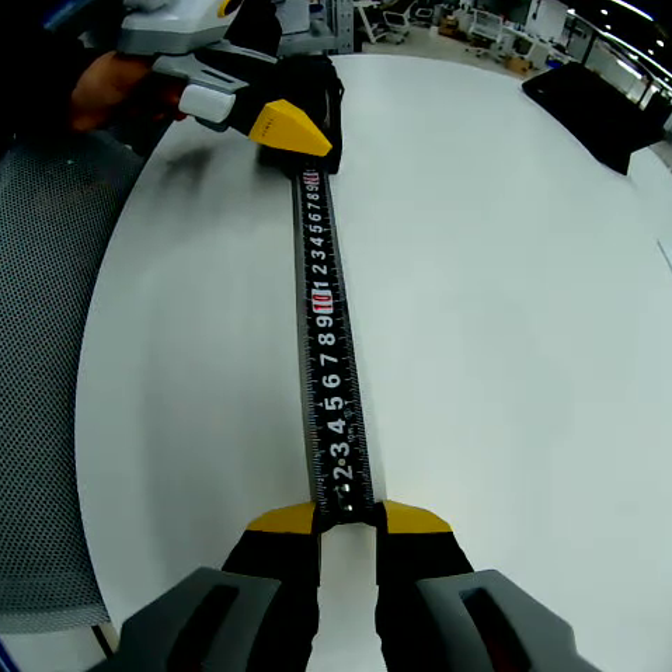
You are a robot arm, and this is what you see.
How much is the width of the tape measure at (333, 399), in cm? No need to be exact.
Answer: 2
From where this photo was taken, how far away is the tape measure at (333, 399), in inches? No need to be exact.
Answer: 5
